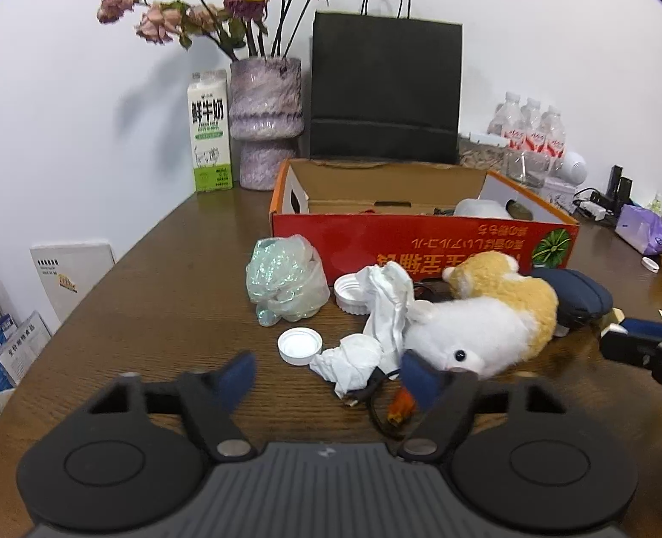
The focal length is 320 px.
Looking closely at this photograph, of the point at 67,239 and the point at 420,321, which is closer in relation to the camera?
the point at 420,321

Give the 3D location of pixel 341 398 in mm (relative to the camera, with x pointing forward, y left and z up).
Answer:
(183, -7, -79)

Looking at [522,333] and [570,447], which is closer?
[570,447]

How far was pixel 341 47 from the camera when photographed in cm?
43.7

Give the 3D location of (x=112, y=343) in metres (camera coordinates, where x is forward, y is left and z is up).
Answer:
(0.215, 0.183, -0.062)

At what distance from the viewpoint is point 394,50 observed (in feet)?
1.435

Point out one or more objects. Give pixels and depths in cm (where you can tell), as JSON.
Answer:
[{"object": "red cardboard box", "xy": [424, 243], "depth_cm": 27.1}, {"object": "black paper bag", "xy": [384, 85], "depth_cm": 46.9}, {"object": "cable", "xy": [374, 414]}, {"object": "crinkled plastic bag", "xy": [285, 285], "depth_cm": 21.7}, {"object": "dark blue pouch", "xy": [577, 296], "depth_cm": 19.7}, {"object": "milk carton", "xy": [208, 134], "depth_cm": 51.9}]

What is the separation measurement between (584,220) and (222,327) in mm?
712

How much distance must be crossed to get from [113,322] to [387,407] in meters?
0.243

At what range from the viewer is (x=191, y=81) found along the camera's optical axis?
1.569ft

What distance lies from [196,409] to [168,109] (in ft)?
2.354

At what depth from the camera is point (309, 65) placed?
0.537m

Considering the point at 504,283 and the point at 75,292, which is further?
the point at 75,292

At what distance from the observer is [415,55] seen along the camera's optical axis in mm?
437

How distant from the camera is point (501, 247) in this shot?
0.280 metres

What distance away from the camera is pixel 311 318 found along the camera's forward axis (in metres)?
0.254

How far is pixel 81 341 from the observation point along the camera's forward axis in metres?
0.212

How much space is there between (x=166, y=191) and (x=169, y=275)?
47.0 centimetres
